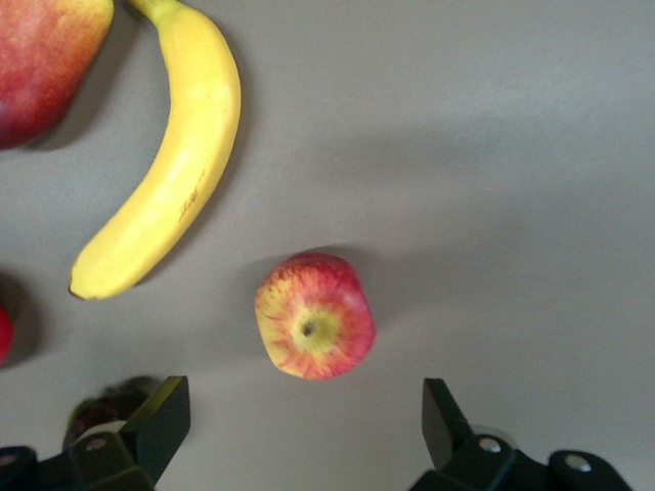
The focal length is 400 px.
Prompt: In the wrist camera image, does the dark plum at (93, 411) need to be moved right or left to be at the apple at (314, 317)? Return JSON.
Response: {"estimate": "right"}

Prompt: In this photo, is the gripper on the right or the left side of the banana at (169, 173)? Return JSON.
Response: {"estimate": "right"}

Prompt: To put the apple at (314, 317) at the banana at (169, 173), which way in the frame must it move? Answer with up or down. Return JSON.
Response: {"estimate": "up"}

Prompt: With respect to the apple at (314, 317), does the dark plum at (93, 411) appear down or up in the frame? Return JSON.
Response: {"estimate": "down"}

